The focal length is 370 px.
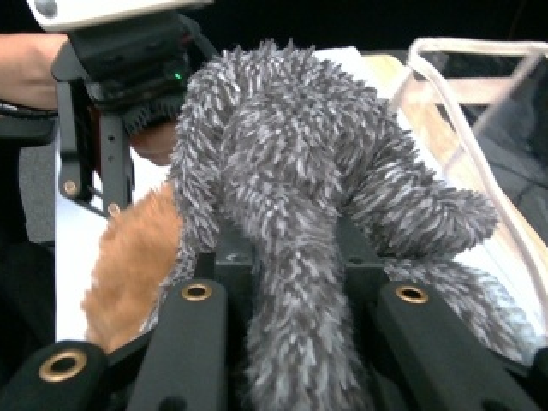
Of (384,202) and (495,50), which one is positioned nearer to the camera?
(384,202)

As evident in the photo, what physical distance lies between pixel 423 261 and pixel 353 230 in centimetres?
2.5

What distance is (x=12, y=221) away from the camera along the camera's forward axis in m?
0.553

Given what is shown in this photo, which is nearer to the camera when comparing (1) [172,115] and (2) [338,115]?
(2) [338,115]

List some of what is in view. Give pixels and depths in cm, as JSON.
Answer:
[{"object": "gray plush toy", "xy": [293, 172], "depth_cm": 9.1}]

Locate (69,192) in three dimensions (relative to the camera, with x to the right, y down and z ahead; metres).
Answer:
(-0.093, -0.006, 0.162)

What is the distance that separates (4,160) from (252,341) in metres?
0.536

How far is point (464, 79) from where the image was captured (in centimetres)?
39.5

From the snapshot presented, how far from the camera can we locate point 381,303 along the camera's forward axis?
0.238ft

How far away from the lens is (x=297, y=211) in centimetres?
8.4

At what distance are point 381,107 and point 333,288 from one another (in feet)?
0.244

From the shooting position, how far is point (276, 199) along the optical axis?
0.086 metres

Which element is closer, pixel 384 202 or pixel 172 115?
pixel 384 202

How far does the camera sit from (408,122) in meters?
0.587

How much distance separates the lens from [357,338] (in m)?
0.079

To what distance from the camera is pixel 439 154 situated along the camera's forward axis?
55.9cm

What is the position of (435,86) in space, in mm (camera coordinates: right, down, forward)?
(129, -95, 308)

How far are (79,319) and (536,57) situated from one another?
0.500 meters
